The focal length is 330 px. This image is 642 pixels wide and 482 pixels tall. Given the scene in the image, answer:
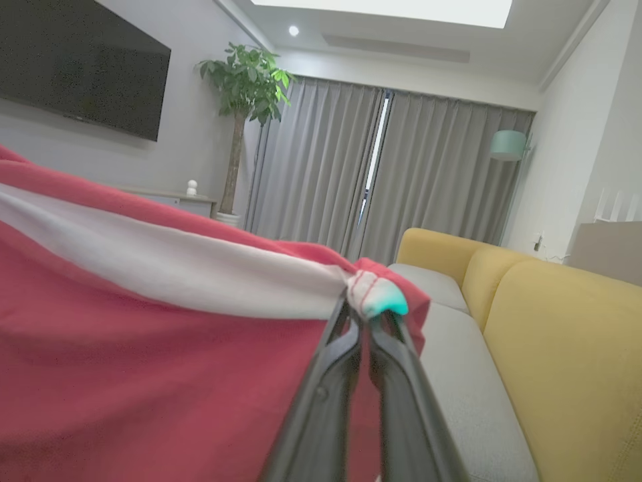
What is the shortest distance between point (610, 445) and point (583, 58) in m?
2.540

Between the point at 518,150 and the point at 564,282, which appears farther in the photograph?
the point at 518,150

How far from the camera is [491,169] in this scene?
3.259 meters

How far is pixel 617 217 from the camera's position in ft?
4.403

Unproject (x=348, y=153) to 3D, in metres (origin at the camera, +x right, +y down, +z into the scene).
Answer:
(0.311, -0.970, 3.764)

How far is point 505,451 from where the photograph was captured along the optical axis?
524 mm

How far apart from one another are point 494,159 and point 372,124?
1351 mm

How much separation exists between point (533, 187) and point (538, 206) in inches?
15.13

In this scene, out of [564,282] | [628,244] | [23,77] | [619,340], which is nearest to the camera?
[619,340]

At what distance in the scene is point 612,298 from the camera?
568 millimetres

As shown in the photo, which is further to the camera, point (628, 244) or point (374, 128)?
point (374, 128)

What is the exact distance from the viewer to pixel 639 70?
4.439 ft

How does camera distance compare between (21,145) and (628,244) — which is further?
(21,145)

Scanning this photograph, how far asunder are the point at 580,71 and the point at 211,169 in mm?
3173

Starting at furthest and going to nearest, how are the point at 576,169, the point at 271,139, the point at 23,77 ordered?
1. the point at 271,139
2. the point at 23,77
3. the point at 576,169

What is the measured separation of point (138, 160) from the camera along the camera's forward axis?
2772mm

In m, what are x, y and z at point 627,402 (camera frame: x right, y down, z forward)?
(0.437, 0.230, 0.394)

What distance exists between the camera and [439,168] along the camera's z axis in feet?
11.274

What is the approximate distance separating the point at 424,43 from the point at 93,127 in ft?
9.172

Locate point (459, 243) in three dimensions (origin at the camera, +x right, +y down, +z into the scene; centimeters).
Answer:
(112.7, 1.6, 257.8)

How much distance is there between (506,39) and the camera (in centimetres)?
266.0

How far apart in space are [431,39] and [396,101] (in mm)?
701

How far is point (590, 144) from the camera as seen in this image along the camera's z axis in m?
1.522
